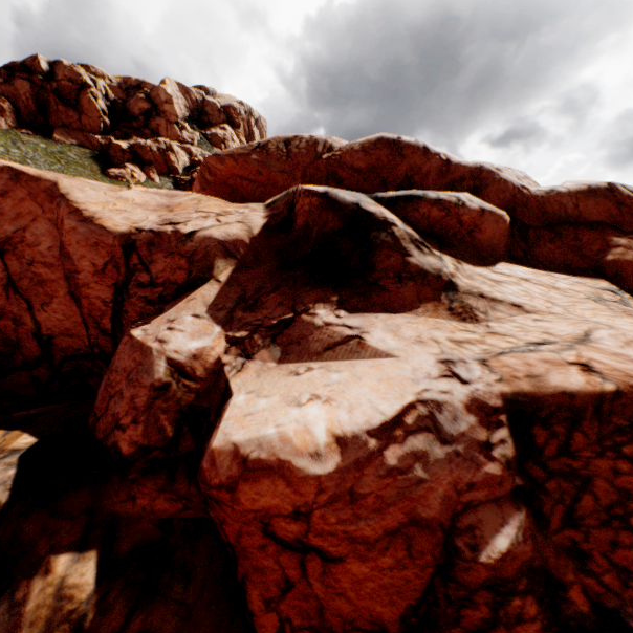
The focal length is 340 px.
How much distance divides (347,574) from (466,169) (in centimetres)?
2008

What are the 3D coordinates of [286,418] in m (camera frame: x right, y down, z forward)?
(-0.69, 2.35, 7.69)

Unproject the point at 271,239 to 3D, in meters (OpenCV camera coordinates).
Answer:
(-2.20, -3.78, 16.41)

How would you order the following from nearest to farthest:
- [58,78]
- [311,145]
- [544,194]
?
[544,194] < [311,145] < [58,78]

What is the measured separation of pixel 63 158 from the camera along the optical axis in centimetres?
4857

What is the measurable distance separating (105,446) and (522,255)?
66.7ft

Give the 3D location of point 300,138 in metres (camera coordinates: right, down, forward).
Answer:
(-1.14, -12.28, 23.15)

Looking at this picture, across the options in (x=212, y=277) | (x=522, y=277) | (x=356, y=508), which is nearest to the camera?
(x=356, y=508)

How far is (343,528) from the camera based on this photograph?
673 centimetres

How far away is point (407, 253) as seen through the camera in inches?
543

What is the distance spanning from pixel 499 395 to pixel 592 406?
70.2 inches

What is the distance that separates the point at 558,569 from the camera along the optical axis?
6470 millimetres

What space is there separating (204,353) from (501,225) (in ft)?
50.2

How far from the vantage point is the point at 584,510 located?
6.72 m

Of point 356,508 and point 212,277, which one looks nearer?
point 356,508

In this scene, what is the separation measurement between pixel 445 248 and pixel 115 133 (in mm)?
65797

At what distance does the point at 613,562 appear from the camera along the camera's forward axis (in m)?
6.33

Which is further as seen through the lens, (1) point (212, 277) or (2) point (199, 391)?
(1) point (212, 277)

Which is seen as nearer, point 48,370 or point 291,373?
point 291,373

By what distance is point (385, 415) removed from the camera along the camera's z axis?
7.59m

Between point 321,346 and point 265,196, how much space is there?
49.4 ft

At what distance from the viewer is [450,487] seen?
6841 mm

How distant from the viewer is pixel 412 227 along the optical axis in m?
15.5
